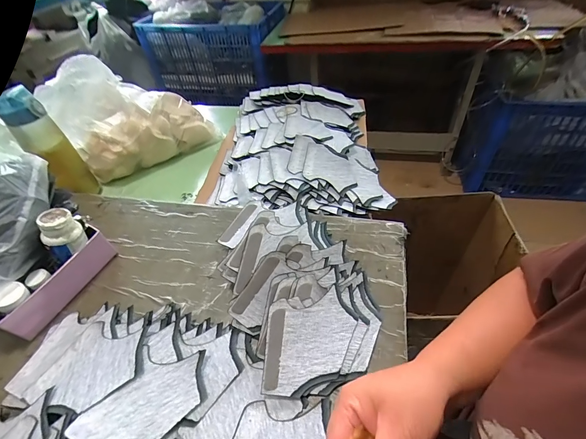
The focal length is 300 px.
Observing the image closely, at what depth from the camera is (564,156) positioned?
134.9 centimetres

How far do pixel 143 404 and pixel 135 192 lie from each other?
47.9cm

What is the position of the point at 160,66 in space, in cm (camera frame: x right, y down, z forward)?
(-64.5, -74.8, 148.0)

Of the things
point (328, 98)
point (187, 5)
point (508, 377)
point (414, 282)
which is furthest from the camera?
point (187, 5)

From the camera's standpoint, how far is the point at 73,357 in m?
0.378

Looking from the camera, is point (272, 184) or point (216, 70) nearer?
point (272, 184)

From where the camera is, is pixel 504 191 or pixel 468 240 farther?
pixel 504 191

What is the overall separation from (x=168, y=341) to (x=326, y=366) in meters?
0.196

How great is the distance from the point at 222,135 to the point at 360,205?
43.4cm

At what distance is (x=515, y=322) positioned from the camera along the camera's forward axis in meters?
0.290

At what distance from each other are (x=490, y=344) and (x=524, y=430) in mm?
87

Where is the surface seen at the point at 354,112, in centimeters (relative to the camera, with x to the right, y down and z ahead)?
(16.6, -29.2, 82.5)

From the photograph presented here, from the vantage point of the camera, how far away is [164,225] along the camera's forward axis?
1.777 ft

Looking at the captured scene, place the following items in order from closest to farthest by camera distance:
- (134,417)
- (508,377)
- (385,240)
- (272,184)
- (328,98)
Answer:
(508,377) → (134,417) → (385,240) → (272,184) → (328,98)

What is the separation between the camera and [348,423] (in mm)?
239

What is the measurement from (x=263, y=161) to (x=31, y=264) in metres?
0.422

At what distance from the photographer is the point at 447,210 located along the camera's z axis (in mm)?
758

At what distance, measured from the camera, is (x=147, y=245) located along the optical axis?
1.704 ft

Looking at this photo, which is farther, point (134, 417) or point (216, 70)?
point (216, 70)

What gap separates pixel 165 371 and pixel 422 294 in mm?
930

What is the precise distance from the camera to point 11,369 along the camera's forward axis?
401 millimetres

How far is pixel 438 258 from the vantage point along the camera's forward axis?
943 mm

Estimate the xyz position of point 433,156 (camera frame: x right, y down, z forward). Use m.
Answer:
(0.868, -0.393, 1.876)
